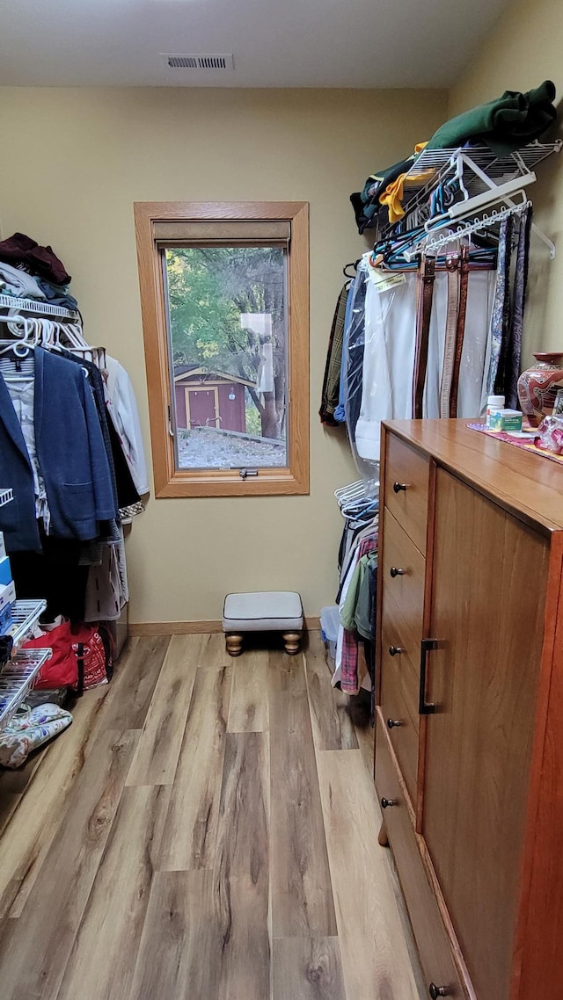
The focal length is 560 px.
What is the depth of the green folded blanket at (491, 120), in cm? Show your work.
Edges: (426, 150), (554, 86)
True span ≈ 37.4 cm
Span in pixels = √((554 − 426)² + (150 − 86)²) = 143 px
Depth = focal length × true span ÷ span in pixels = 560 × 37.4 ÷ 143 = 146.5 cm
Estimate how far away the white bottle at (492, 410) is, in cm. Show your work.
Edges: (493, 394), (489, 427)
True span ≈ 8.3 cm
Span in pixels = √((493 − 489)² + (427 − 394)²) = 33 px
Depth = focal length × true span ÷ span in pixels = 560 × 8.3 ÷ 33 = 140.8 cm
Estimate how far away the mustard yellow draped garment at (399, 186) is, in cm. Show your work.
Edges: (426, 143), (382, 205)
True span ≈ 26.1 cm
Span in pixels = √((426 − 382)² + (205 − 143)²) = 76 px
Depth = focal length × true span ÷ span in pixels = 560 × 26.1 ÷ 76 = 192.3 cm
